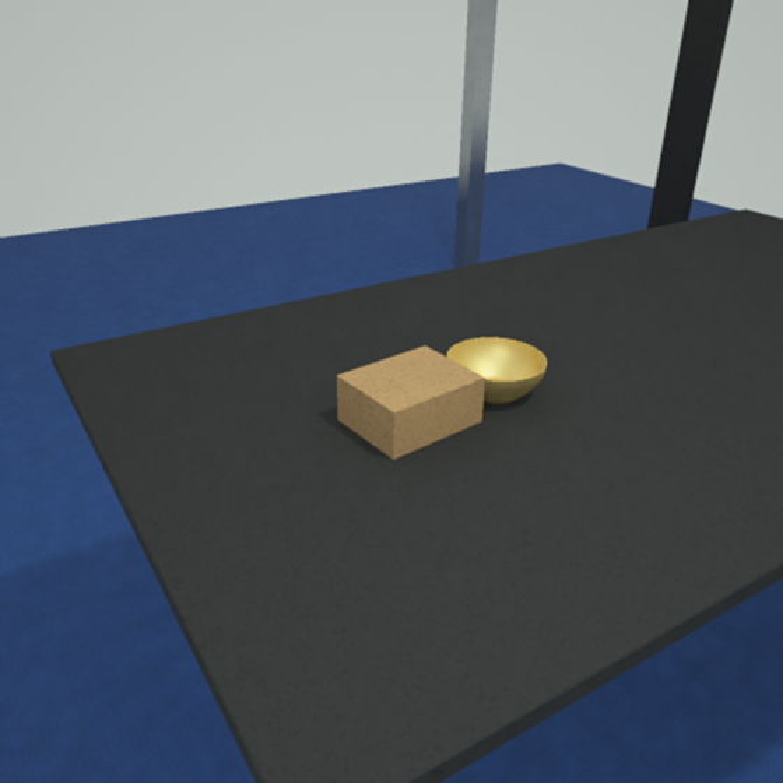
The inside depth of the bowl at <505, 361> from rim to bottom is 56 millimeters.
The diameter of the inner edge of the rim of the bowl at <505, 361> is 155 millimeters.
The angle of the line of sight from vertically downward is 61°.
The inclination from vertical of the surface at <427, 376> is 90°.
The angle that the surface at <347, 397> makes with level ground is 90°.
